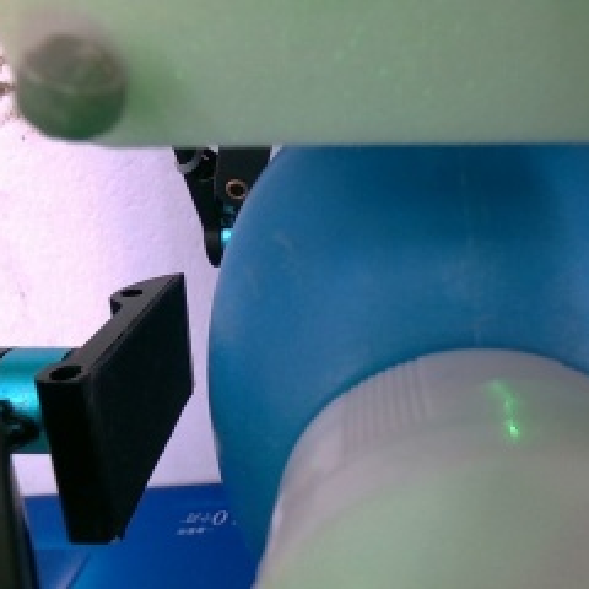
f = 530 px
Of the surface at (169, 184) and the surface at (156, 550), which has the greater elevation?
The surface at (156, 550).

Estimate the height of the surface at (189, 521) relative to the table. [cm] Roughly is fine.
Around 3 centimetres.

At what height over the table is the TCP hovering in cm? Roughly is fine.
Around 14 centimetres.

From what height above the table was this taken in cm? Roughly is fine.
Around 25 centimetres.

